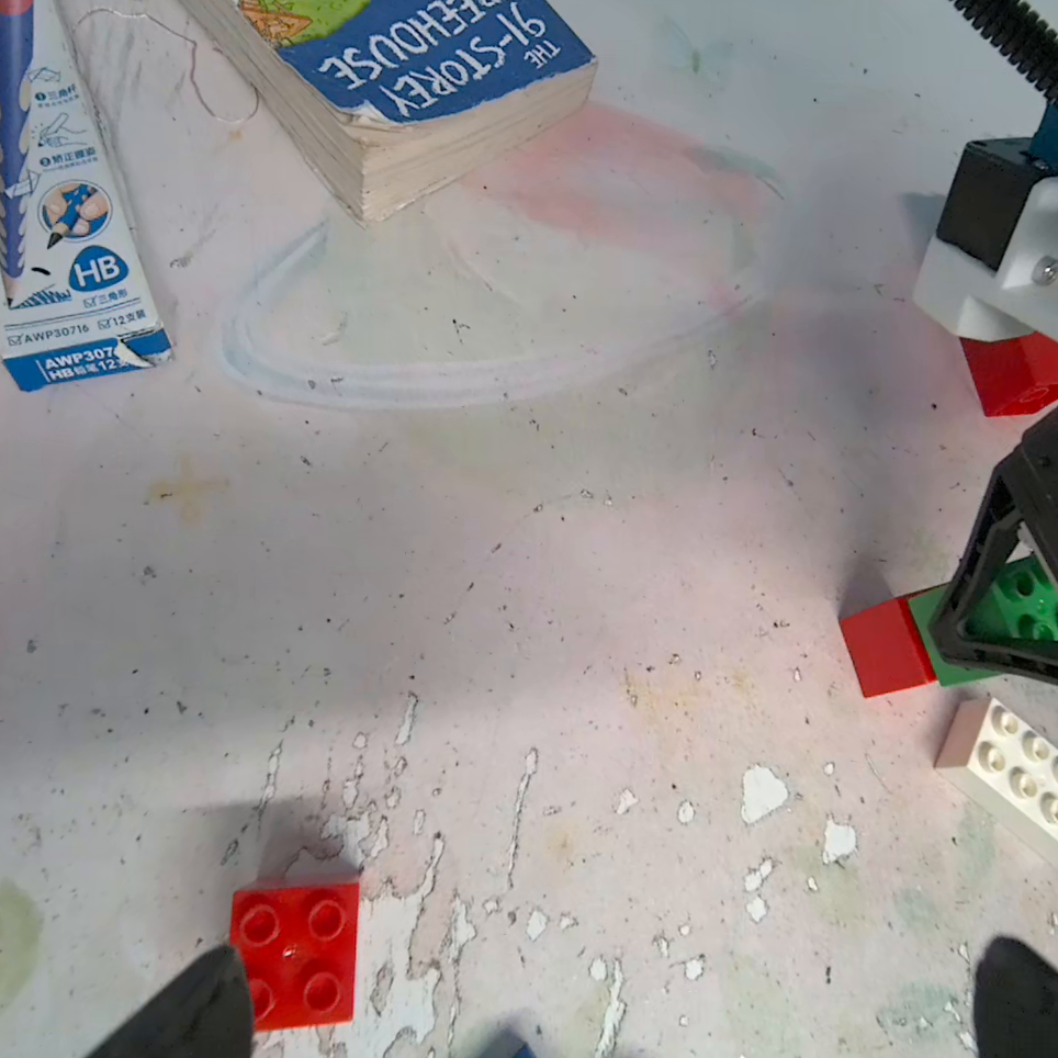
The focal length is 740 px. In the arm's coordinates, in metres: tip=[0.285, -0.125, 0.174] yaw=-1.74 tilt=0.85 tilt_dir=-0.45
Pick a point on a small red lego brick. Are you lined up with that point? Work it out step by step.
Small red lego brick: pixel (888, 649)
Going straight down, the gripper lands at: (460, 870)
Offset right in the picture ≈ 0.154 m
Offset up in the picture ≈ 0.071 m
Picture right, in the arm's axes = (cos(yaw), sin(yaw)) = (cos(-1.74), sin(-1.74)) = (-0.168, -0.986)
Picture up, in the arm's axes = (-sin(yaw), cos(yaw)) = (0.986, -0.168)
Move = offset right · picture right + offset up · picture up = 0.154 · (-0.168, -0.986) + 0.071 · (0.986, -0.168) = (0.044, -0.164) m
New position = tip + move = (0.285, -0.125) + (0.044, -0.164) = (0.329, -0.289) m
Length of the move = √(0.044² + (-0.164)²) = 0.170 m
Lined up (within 0.02 m)? 0.170 ≥ 0.02, so no
